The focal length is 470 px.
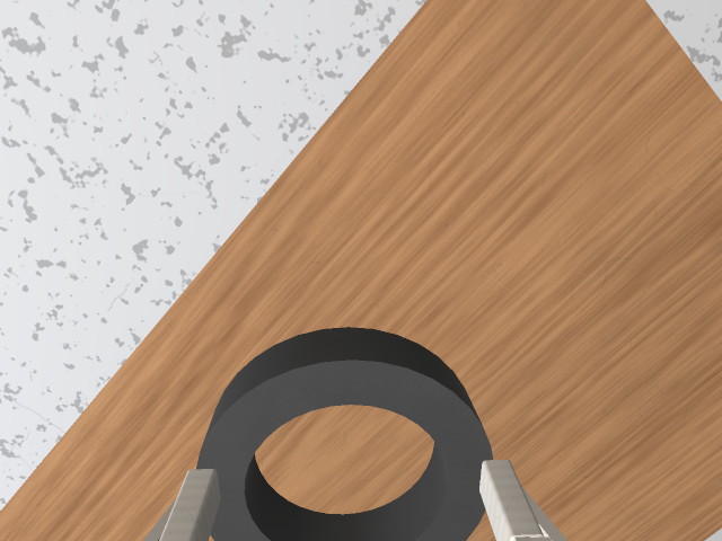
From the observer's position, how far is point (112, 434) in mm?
190

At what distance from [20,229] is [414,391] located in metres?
0.14

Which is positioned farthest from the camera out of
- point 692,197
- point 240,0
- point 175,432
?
point 175,432

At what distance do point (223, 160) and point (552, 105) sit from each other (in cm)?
11.0

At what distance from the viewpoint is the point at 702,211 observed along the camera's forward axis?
0.17 meters

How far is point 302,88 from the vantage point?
15.1cm

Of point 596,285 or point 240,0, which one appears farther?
point 596,285

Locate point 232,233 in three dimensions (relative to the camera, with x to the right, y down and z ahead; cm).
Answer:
(-4.5, -1.3, 16.5)

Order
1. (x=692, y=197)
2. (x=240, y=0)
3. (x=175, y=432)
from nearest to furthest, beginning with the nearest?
(x=240, y=0)
(x=692, y=197)
(x=175, y=432)

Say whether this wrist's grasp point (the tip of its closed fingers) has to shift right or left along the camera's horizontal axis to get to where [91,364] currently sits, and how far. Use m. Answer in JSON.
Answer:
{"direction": "left", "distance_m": 0.099}

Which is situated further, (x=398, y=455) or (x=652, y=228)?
(x=398, y=455)

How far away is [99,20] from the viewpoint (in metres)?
0.14

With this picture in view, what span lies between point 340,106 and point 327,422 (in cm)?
12.3

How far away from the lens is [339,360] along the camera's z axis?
0.16m

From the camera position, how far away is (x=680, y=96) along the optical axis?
159mm

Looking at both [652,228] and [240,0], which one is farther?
[652,228]

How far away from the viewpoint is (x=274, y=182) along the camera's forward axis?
16.0 cm

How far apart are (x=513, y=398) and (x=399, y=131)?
0.389 feet

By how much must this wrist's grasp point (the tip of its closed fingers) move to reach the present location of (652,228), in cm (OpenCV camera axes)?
(11.0, -6.7, 5.8)

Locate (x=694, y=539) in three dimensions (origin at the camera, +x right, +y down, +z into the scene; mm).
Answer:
(164, 133, 234)

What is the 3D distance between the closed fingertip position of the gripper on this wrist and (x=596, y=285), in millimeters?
122

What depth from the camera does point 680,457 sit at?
0.21 metres

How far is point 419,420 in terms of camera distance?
16.9 centimetres

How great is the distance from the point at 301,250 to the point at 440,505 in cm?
11.3

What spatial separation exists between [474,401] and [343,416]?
54 mm

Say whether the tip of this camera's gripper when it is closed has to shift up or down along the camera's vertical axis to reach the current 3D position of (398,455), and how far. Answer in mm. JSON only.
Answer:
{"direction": "down", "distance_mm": 28}

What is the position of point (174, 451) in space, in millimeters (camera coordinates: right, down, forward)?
(-77, 74, 195)
